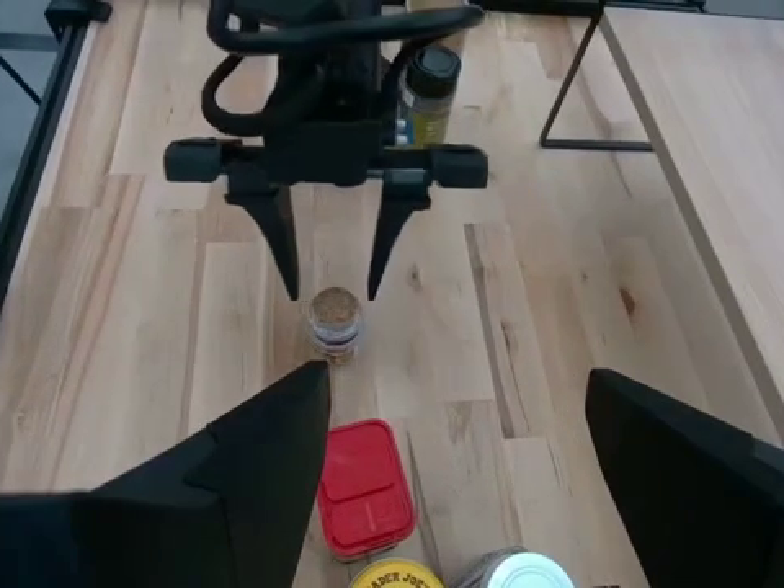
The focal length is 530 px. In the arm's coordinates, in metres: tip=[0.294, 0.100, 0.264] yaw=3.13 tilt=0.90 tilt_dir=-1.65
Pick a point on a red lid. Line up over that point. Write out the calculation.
Red lid: pixel (365, 490)
Going straight down, the gripper lands at: (400, 523)
Offset right in the picture ≈ -0.019 m
Offset up in the picture ≈ 0.015 m
Picture right, in the arm's axes = (cos(yaw), sin(yaw)) = (cos(3.13), sin(3.13)) = (-1.000, 0.012)
Picture up, in the arm's axes = (-sin(yaw), cos(yaw)) = (-0.012, -1.000)
Move = offset right × picture right + offset up × picture up = -0.019 × (-1.000, 0.012) + 0.015 × (-0.012, -1.000) = (0.019, -0.015) m
Goal = tip + move = (0.294, 0.100) + (0.019, -0.015) = (0.313, 0.085) m
Distance to move = √(0.019² + (-0.015)²) = 0.024 m
Lined up already (within 0.02 m)? 0.024 ≥ 0.02, so no
